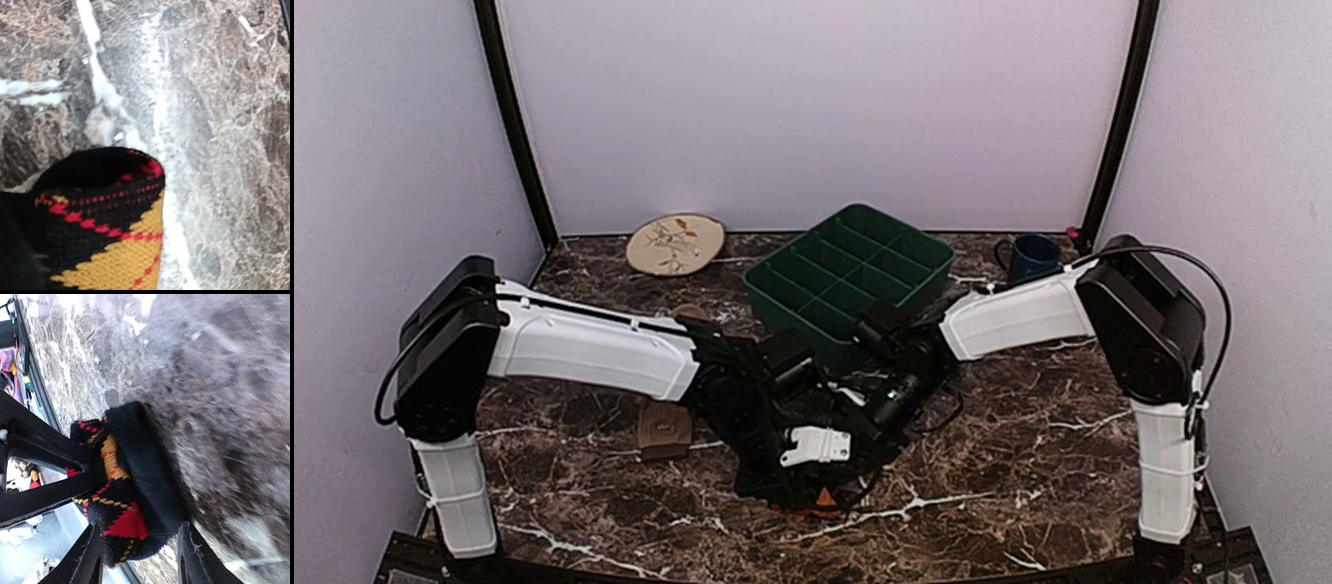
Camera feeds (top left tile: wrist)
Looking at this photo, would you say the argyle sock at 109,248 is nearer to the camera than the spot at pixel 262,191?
yes
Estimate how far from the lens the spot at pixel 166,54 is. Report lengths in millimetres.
It's 117 mm away.
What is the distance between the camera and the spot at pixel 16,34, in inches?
The spot at pixel 16,34 sits about 4.0 in away.
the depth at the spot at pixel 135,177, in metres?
0.079 m.
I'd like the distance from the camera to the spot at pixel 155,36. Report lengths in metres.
0.116 m, roughly.
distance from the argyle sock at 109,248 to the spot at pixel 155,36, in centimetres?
Around 8.5 cm, point to point.
